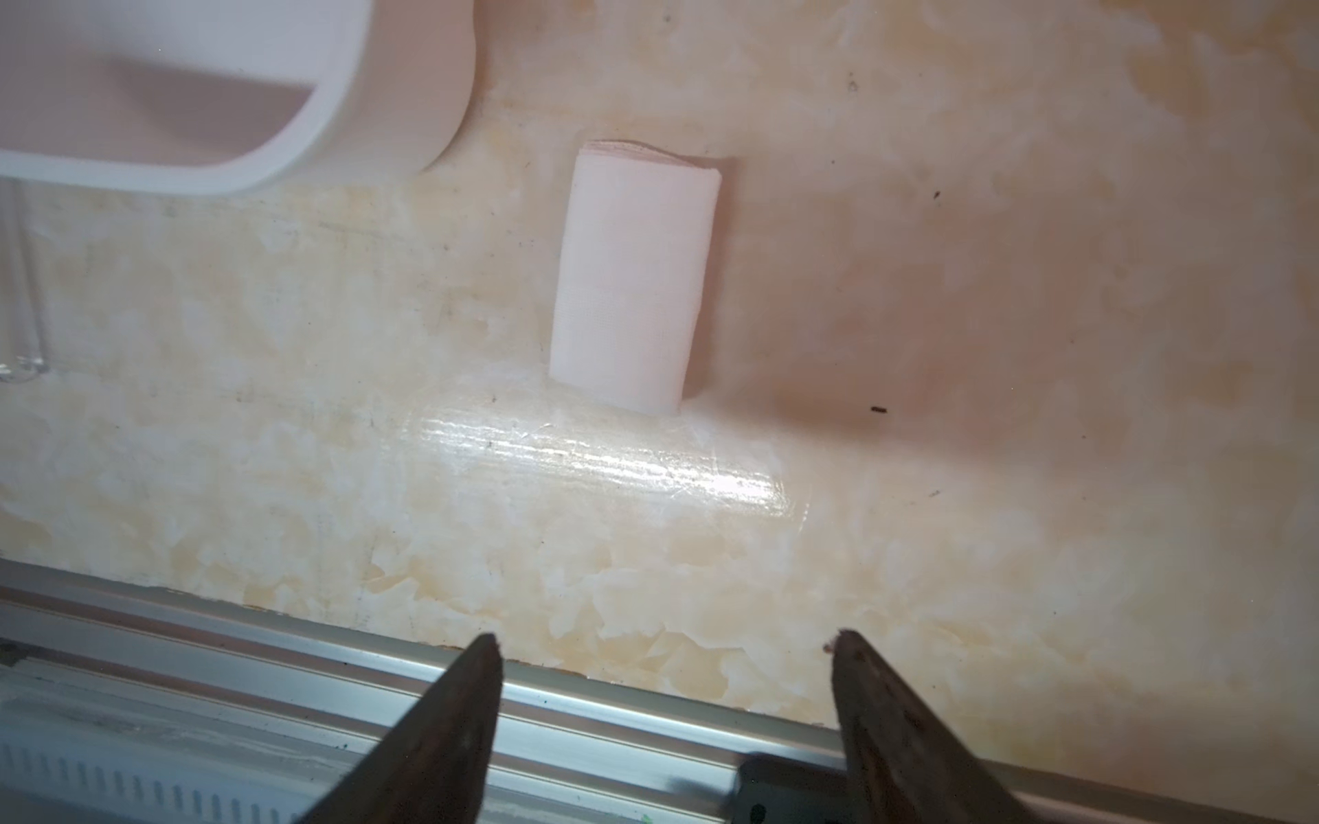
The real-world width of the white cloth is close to 2 in.
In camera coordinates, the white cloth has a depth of 6 in.
